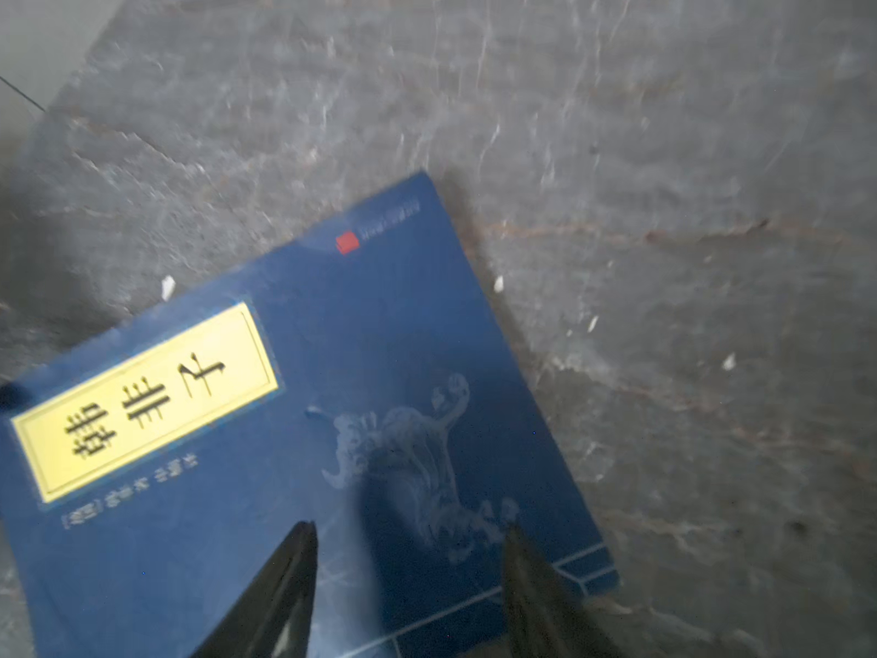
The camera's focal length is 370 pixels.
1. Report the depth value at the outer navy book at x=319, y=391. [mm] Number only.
121
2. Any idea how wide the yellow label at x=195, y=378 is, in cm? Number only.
3.3
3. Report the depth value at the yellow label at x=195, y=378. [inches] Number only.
5.1
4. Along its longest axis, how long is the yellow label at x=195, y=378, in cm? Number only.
9.5
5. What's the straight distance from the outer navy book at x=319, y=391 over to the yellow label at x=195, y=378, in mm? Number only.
46
